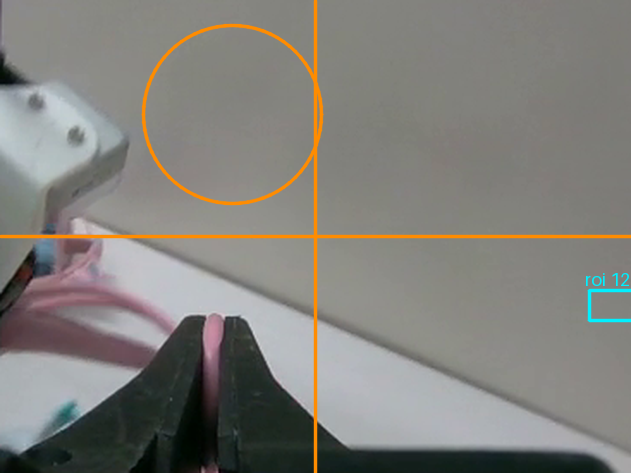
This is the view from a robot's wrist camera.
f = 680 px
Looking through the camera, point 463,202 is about 68.6 centimetres away.
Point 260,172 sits 75.0 centimetres from the camera.
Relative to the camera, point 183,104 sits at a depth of 73.4 centimetres.
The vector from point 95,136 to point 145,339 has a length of 54.5 centimetres.
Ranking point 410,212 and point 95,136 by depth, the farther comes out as point 410,212.
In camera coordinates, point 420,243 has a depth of 72.9 centimetres.
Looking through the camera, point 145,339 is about 74.4 centimetres away.
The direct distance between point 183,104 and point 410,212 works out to 27.1 centimetres.
